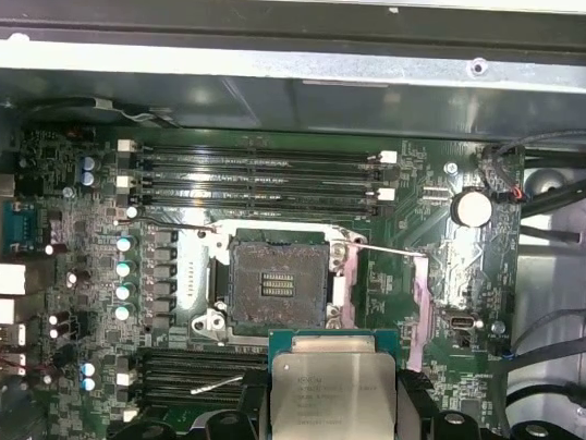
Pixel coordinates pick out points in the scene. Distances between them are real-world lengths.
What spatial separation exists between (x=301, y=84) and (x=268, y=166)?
105mm

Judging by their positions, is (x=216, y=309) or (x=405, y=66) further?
(x=216, y=309)

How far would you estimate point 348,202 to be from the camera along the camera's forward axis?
0.259 m

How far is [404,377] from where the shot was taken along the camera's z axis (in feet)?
0.457

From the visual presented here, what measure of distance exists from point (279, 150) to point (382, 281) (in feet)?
0.331

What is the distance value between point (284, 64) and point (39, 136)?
0.727ft

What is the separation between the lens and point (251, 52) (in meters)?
0.109

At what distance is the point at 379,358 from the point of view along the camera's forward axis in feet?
0.470

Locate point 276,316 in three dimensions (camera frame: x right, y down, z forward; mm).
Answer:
(-10, 59, 263)

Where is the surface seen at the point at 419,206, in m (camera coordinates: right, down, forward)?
(0.077, -0.008, 0.258)

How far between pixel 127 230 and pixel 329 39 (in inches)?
7.93

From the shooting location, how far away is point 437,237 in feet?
0.848

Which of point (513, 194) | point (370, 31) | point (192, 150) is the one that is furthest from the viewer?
point (192, 150)

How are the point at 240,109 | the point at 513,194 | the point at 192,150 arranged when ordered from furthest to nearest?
1. the point at 192,150
2. the point at 513,194
3. the point at 240,109

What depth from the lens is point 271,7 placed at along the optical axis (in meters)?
0.106

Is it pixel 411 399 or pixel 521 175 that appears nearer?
pixel 411 399

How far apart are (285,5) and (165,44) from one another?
0.105 ft

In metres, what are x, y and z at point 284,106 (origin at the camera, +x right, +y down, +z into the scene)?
(-0.004, -0.051, 0.193)

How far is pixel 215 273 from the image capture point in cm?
26.3

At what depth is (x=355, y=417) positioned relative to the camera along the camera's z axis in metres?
0.143

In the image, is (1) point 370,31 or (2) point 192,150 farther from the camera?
(2) point 192,150

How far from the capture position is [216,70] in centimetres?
10.9

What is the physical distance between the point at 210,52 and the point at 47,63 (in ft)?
0.139
